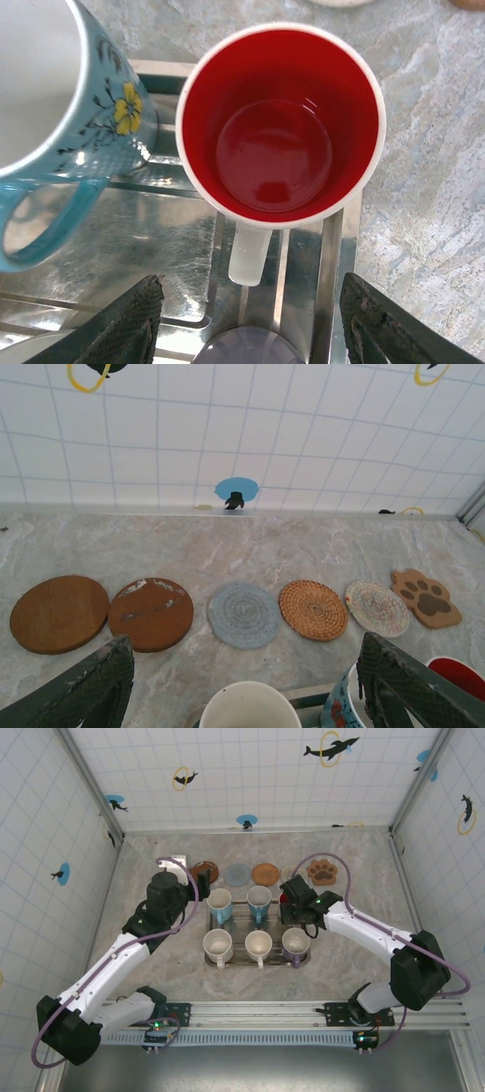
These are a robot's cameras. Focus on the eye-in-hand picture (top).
<question>how much left or right till im lined up with the greyish cup located at (242, 352)</question>
<answer>Left by 4 mm</answer>
<question>how much to nudge the hand left or right for the tray located at (174, 250)</question>
<answer>Left by 50 mm</answer>
<question>What distance separates the greyish cup located at (242, 352) from the camera?</question>
<answer>About 187 mm</answer>
<question>Is the red cup located at (280, 125) beyond where the jaws end up after a 200 mm advance along their pointing direction? Answer yes or no.</question>
<answer>No</answer>
<question>Looking at this frame, how far are the fingertips from the blue flowered cup located at (68, 113)?</question>
<answer>About 85 mm</answer>
